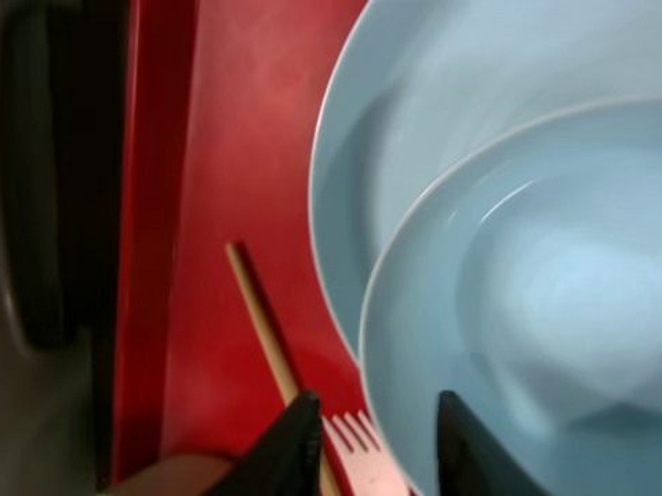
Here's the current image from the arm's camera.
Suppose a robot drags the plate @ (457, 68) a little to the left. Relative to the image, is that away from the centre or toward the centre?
toward the centre

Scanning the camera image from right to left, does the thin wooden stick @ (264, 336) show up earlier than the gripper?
no

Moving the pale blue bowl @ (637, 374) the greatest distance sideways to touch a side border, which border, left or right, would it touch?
left

